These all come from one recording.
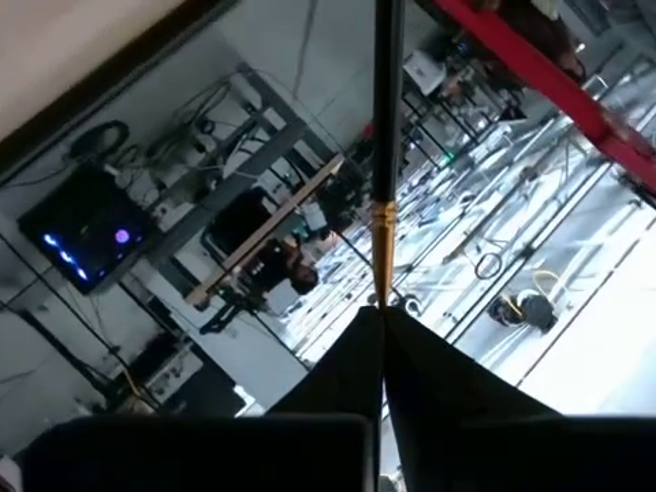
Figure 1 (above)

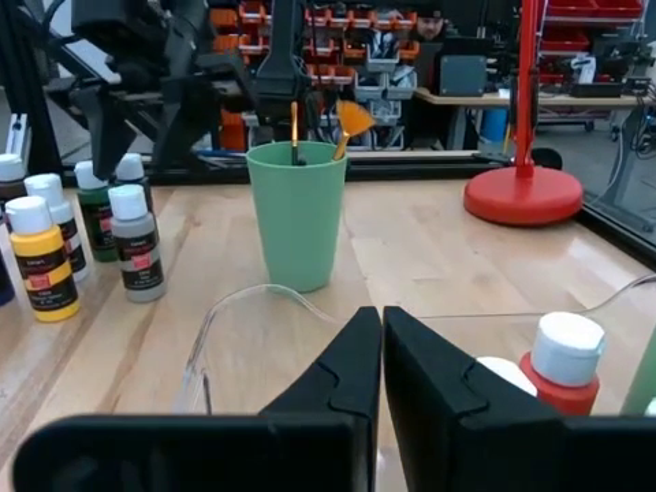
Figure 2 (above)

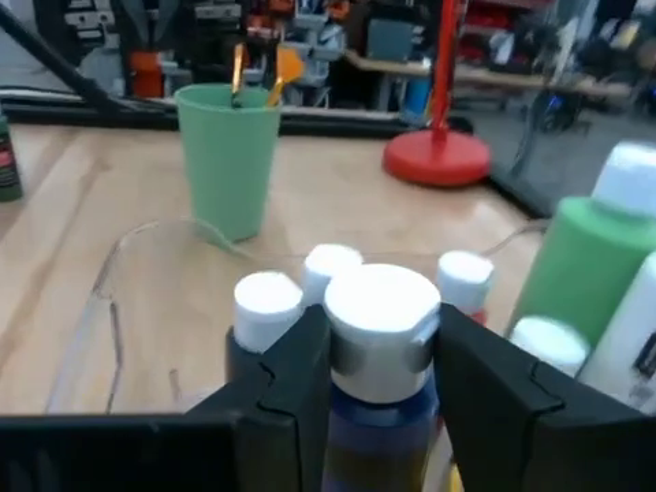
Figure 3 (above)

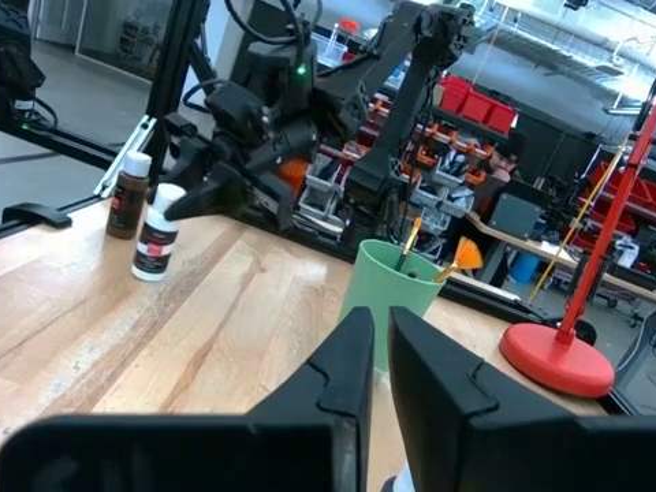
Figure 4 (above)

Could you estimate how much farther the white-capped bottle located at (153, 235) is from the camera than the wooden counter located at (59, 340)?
about 0.1 m
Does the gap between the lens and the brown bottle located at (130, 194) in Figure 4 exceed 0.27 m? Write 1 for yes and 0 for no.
1
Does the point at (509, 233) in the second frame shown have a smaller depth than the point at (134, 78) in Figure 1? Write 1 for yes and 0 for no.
0
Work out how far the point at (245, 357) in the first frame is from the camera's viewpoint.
about 3.3 m
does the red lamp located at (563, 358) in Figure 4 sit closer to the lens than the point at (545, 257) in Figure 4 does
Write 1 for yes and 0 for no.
1
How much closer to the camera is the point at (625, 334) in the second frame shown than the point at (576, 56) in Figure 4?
4.0 m
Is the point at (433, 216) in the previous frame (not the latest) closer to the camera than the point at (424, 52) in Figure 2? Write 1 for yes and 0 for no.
1
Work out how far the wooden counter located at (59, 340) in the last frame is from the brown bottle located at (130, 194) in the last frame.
about 0.2 m
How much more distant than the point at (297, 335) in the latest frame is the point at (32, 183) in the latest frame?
about 2.2 m
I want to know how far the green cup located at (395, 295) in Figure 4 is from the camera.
about 0.4 m
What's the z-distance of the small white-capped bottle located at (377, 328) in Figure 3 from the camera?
about 0.1 m
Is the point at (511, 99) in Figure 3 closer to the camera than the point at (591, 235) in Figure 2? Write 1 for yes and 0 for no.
0
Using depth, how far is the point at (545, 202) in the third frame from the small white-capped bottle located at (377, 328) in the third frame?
about 0.5 m
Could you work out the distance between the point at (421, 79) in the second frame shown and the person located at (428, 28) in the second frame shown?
about 0.2 m
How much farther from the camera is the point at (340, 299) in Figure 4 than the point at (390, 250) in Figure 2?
0.1 m
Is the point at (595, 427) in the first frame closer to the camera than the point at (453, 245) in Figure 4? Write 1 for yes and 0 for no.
1
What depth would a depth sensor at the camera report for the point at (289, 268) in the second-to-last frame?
about 0.4 m
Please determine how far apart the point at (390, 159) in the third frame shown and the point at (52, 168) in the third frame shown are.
about 0.4 m
